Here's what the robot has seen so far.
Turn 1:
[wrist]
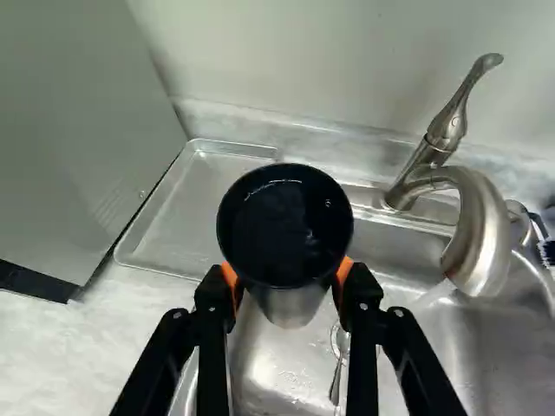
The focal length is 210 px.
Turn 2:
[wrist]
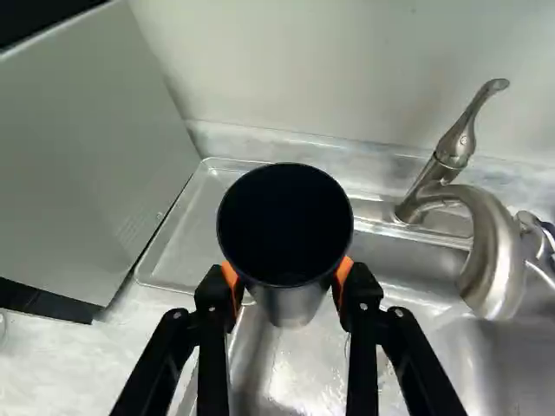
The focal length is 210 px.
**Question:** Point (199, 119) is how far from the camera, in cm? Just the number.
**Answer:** 48.5

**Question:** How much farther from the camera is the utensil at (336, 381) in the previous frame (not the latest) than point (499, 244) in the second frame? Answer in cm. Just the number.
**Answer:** 26.4

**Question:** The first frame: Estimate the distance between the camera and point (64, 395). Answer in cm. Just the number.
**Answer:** 26.0

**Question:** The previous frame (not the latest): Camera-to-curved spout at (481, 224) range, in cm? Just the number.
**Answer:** 17.9

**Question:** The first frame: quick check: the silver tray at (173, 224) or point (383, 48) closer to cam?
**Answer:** point (383, 48)

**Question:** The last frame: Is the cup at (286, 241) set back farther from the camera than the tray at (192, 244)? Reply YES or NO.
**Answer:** NO

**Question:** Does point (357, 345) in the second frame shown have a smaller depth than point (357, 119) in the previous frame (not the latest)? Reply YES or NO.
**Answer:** YES

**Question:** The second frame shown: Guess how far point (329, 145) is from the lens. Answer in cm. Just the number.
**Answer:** 43.8

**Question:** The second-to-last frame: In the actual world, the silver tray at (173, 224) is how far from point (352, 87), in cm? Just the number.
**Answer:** 41.8

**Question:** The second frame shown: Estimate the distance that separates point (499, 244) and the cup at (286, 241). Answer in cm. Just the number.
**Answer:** 19.2

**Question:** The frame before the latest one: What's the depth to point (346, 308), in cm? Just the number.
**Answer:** 12.6

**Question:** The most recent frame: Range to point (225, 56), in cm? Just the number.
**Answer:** 36.3

